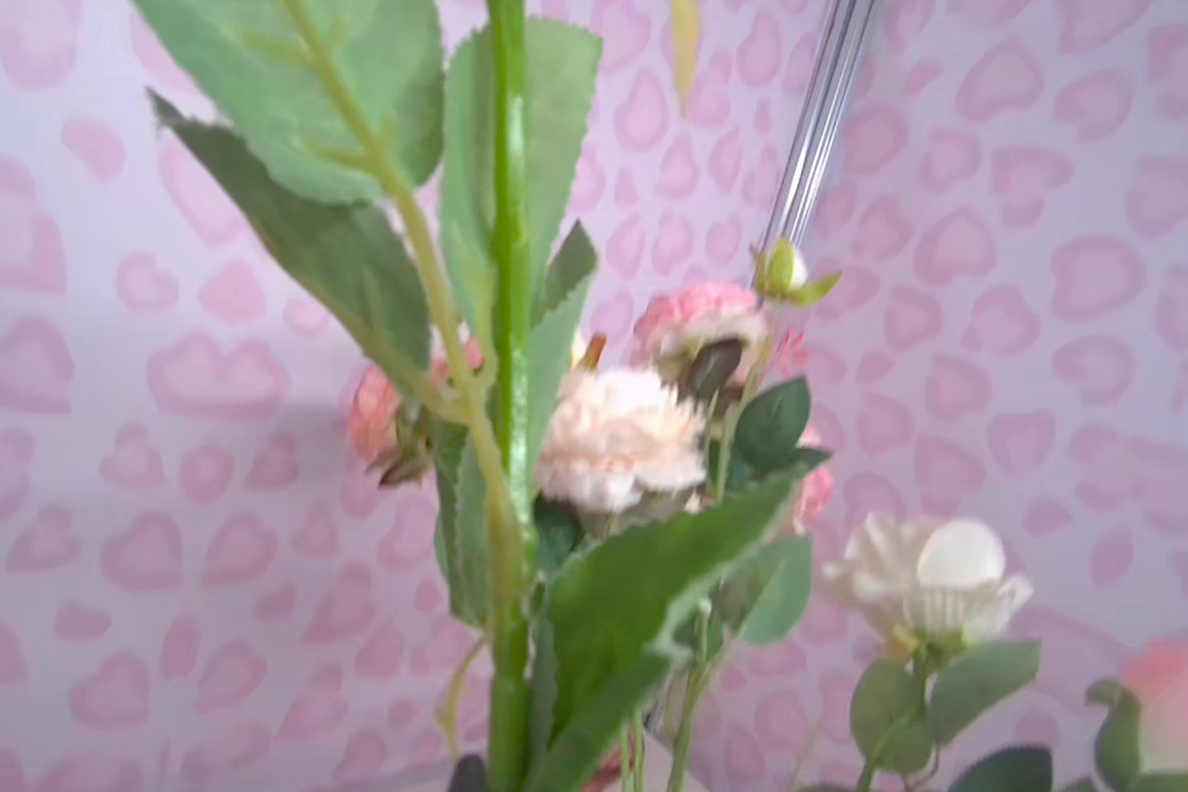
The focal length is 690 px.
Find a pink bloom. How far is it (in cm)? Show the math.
Location: (694, 316)
Edges: (637, 345), (759, 306)
Size in pixels = √((759 − 637)² + (345 − 306)²) = 128 px
Actual size ≈ 6.5 cm
Depth = focal length × actual size ÷ size in pixels = 690 × 6.5 ÷ 128 = 35.0 cm
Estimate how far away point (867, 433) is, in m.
0.75
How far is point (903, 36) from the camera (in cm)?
74.7
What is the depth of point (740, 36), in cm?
72.1
